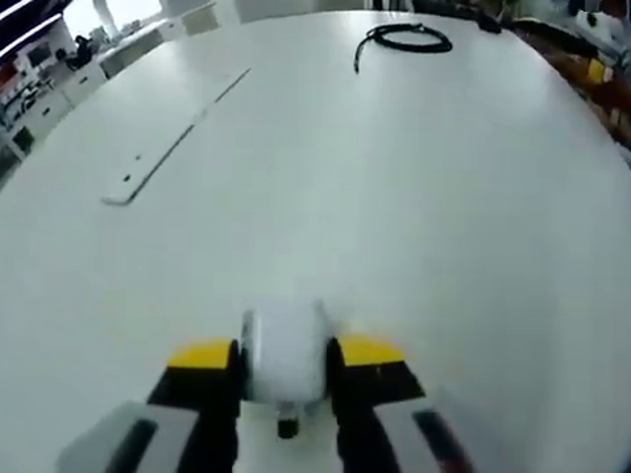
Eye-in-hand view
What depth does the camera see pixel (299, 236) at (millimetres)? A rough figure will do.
178
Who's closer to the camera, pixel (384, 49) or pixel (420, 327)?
pixel (420, 327)
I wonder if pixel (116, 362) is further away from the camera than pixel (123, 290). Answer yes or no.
No
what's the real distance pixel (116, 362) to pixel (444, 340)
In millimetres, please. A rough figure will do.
199
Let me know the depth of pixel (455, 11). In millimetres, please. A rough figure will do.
1131
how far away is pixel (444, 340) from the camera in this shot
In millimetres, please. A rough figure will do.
129
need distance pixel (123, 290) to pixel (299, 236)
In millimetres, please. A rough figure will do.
137
